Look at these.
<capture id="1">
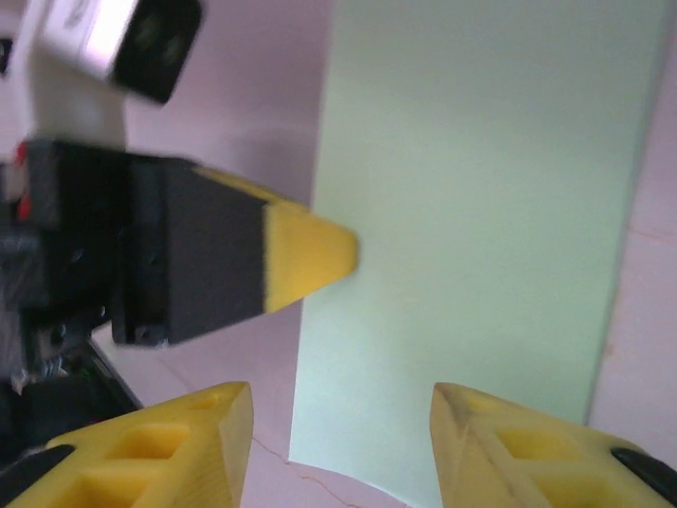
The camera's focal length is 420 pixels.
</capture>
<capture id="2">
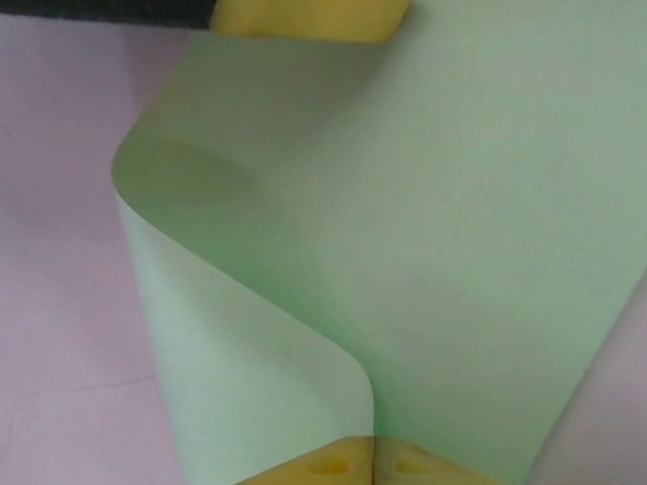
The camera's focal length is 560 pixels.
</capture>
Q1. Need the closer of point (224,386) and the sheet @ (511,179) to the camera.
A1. The sheet @ (511,179)

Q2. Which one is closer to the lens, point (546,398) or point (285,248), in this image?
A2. Point (546,398)

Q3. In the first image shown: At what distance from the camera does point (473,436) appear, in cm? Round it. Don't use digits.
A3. Seven centimetres

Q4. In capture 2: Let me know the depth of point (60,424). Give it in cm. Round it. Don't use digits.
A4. Fourteen centimetres

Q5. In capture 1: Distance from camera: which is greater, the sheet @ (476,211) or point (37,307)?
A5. The sheet @ (476,211)

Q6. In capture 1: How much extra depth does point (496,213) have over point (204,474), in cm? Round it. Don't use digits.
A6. Eight centimetres

